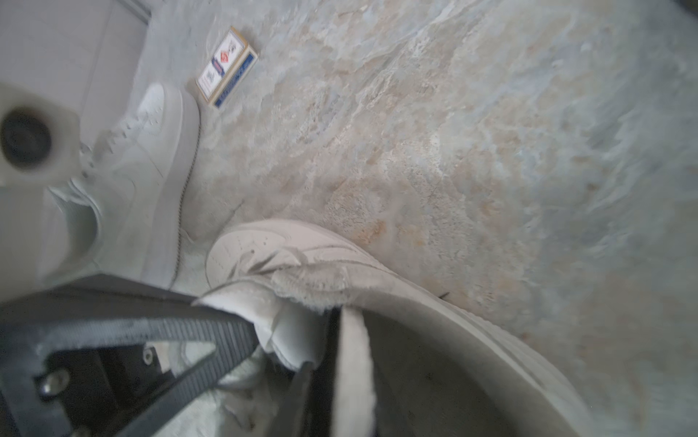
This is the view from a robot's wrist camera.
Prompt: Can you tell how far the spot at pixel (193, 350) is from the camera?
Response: approx. 11.4 cm

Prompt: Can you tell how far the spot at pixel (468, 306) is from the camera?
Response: approx. 17.0 cm

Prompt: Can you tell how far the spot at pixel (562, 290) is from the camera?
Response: approx. 14.9 cm

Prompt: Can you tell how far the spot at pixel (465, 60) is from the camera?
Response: approx. 20.0 cm

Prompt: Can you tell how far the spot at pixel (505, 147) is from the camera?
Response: approx. 17.6 cm

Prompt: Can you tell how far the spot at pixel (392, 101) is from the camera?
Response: approx. 22.4 cm

